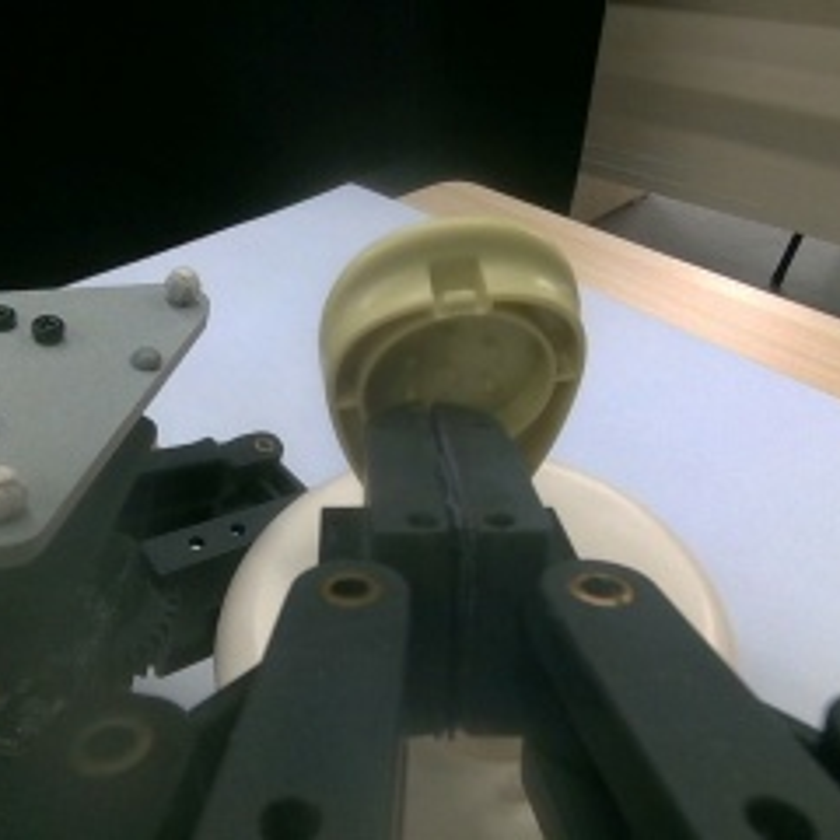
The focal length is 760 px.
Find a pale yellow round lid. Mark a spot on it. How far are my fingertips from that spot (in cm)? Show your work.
Where the fingertips would meet: at (418, 477), depth ≈ 11.2 cm
Pale yellow round lid: at (456, 330), depth ≈ 9.8 cm
Forward = object depth - fingertip depth = 9.8 - 11.2 = -1.4 cm
Right of the fingertips ≈ 0.4 cm
Down from the fingertips ≈ -2.0 cm
Distance = sqrt(forward^2 + right^2 + down^2) = sqrt((-1.4)^2 + 0.4^2 + (-2.0)^2) = 2.5 cm
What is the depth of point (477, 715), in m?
0.081
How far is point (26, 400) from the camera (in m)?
0.093
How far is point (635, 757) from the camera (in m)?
0.052
